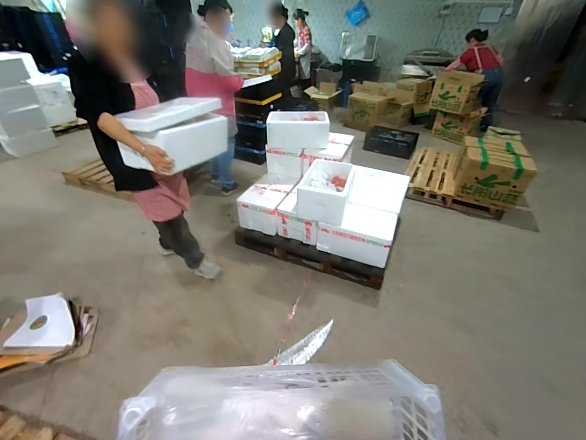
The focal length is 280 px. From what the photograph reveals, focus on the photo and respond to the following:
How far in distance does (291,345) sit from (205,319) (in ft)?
1.818

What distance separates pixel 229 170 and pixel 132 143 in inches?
51.31

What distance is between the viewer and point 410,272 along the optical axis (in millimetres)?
1858

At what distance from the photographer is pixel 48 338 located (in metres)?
1.476

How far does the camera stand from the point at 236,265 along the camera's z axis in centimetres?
185.6

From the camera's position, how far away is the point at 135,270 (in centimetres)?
196.2

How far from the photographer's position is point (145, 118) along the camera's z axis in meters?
1.187

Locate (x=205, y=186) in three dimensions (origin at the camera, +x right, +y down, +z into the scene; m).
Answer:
(-0.839, -0.327, 2.692)

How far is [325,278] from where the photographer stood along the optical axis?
189.6 centimetres

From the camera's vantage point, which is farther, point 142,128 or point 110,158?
point 110,158

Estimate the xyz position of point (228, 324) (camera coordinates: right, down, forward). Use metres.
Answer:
(-0.380, 0.619, 1.654)

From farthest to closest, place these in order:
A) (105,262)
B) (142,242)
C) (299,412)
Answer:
(142,242)
(105,262)
(299,412)

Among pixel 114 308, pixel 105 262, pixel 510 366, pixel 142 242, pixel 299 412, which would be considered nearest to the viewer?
pixel 299 412

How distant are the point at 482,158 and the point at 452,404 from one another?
1.736 meters

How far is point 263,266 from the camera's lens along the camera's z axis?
1.871 meters

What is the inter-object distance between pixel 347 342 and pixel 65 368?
149.2cm

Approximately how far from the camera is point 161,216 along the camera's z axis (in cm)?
162.0

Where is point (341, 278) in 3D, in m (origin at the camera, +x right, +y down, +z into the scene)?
(0.329, 0.391, 1.877)

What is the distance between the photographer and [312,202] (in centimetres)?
175.5

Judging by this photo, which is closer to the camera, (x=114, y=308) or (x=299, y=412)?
(x=299, y=412)

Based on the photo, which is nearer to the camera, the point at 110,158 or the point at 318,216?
the point at 110,158

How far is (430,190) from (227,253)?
186.9cm

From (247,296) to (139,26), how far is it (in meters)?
2.260
